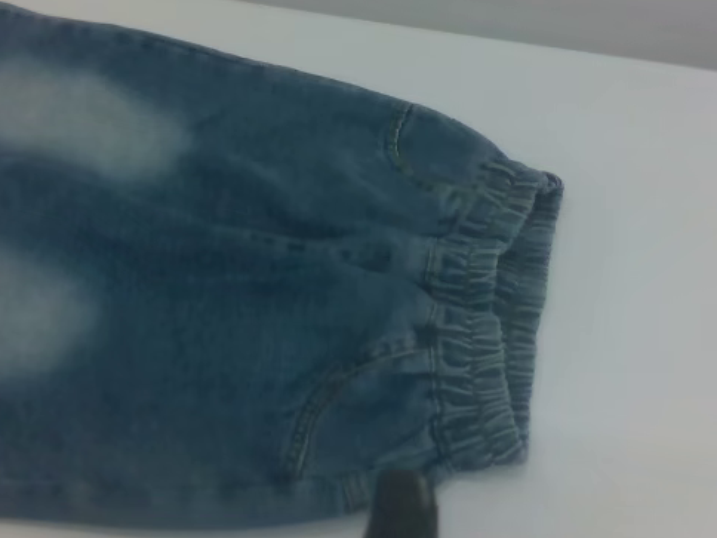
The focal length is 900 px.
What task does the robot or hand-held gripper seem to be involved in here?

It seems to be handling a garment laid out flat, perhaps to fold it.

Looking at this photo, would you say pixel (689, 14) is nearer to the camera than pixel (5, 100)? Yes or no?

no

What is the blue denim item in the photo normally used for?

Wearing on the legs

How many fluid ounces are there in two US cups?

Two US cups hold 16 US fluid ounces.

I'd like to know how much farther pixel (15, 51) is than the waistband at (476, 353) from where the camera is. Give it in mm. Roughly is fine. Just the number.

191

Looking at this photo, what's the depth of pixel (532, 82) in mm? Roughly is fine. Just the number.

717

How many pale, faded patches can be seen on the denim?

Two faded patches

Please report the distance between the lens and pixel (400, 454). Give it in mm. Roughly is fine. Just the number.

462

